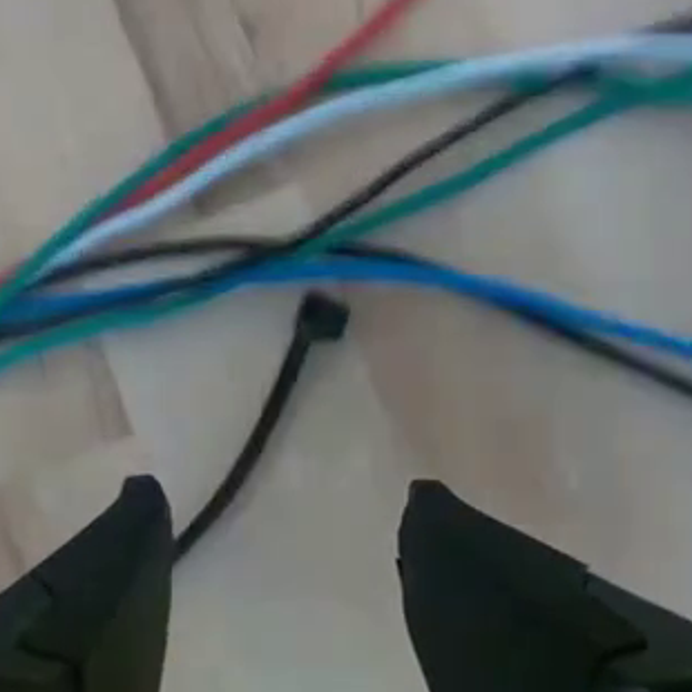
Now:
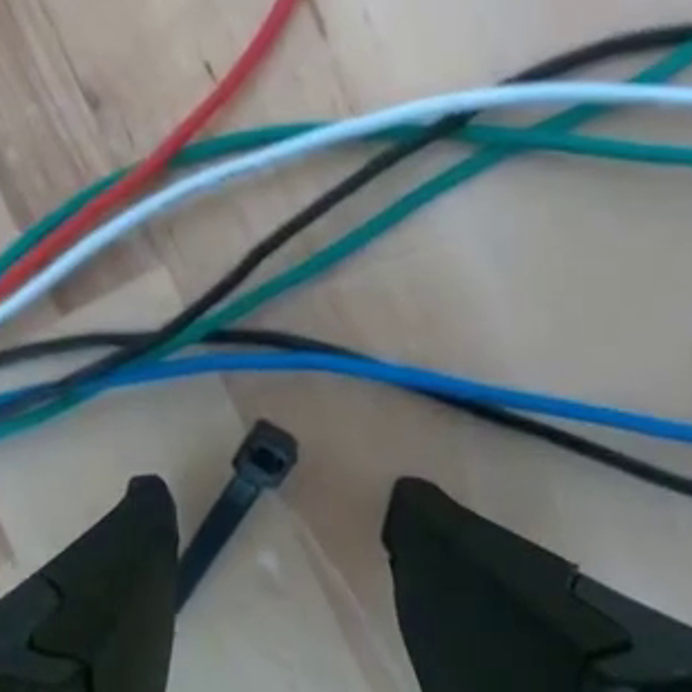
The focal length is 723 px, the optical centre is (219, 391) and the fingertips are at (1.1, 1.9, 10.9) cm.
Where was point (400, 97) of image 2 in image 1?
[539, 40]
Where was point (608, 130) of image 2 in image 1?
out of view
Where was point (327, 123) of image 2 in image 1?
[467, 60]
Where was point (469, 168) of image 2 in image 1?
[596, 112]
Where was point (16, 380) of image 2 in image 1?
[151, 274]
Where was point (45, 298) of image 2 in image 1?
[186, 203]
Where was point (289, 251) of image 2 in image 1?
[415, 177]
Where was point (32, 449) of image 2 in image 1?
[160, 336]
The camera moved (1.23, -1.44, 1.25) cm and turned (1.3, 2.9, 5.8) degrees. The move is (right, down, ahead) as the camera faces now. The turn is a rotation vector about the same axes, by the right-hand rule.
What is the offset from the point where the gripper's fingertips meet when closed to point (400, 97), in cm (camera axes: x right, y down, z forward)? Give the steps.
In image 1: (539, 40)
Lens distortion: small
Corrected for the turn = (539, 40) rotated by (-1.3, -2.9, -5.8) degrees = (458, 39)
Parallax in x = 458 - 400 = 58 px
Pixels from centre = 458 - 219 = 239 px
Depth = (focal length · move right - pixels from centre · move ahead) / parallax = (723 · 1.23 - 239 · 1.25) / 58 = (889.29 - 298.75) / 58 = 590.54 / 58 = 10.2 cm
Right of the camera = (x - centre x) · depth / focal length = (400 - 219) · 10.2 / 723 = 2.6 cm
Down from the camera = (y - centre y) · depth / focal length = (97 - 391) · 10.2 / 723 = -4.1 cm
Offset = (right, down, depth) - fingertips = (2.6, -4.1, 10.2) - (1.1, 1.9, 10.9) = (1.5, -6.0, -0.7) cm
Between the fingers? no
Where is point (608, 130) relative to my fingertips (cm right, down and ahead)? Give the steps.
In image 1: out of view, so can't triangulate
Depth ≈ 10.2 cm
Right of the camera = (x - centre x) · depth / focal length = (608 - 219) · 10.2 / 723 = 5.5 cm
Down from the camera = (y - centre y) · depth / focal length = (130 - 391) · 10.2 / 723 = -3.7 cm
Offset = (right, down, depth) - fingertips = (5.5, -3.7, 10.2) - (1.1, 1.9, 10.9) = (4.4, -5.6, -0.7) cm
Between the fingers? no
